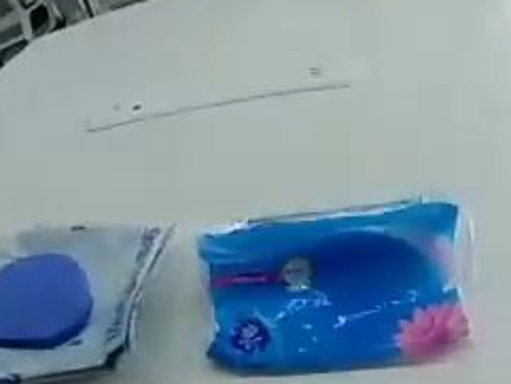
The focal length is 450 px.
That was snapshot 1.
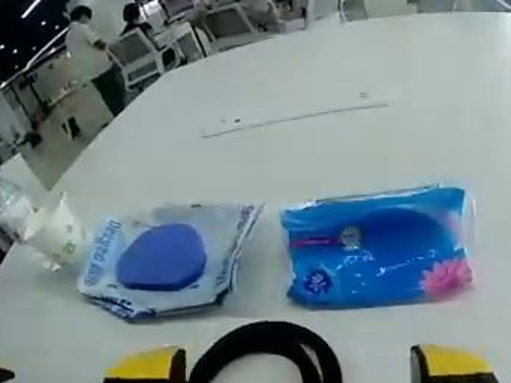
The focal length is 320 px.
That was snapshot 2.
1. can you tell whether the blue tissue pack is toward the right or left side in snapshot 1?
Right.
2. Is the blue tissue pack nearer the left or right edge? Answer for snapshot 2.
Right.
